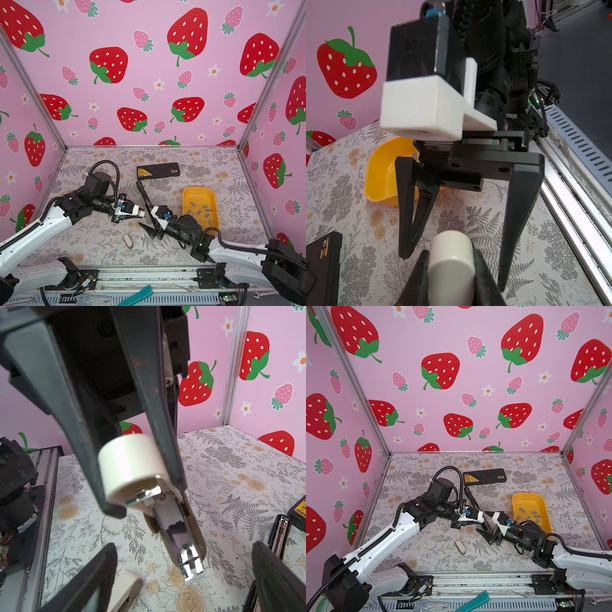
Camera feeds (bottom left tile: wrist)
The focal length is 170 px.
Question: How long would a straight line from the spot at pixel (254,461) to the spot at pixel (13,343) be, in millimeters?
Answer: Somewhere around 594 mm.

Question: Depth estimate for the spot at pixel (224,455), please. I need it in millimeters.
Answer: About 554 mm.

Question: Tell me how far into the scene the spot at pixel (62,574) sits, measured from the camera. I need it in millimeters.
Answer: Somewhere near 298 mm.

Question: camera to the spot at pixel (285,338) distance pls
I need it in millimeters.
Answer: Roughly 508 mm.

Question: The spot at pixel (85,556) — depth, in millimeters?
Answer: I'd estimate 318 mm.

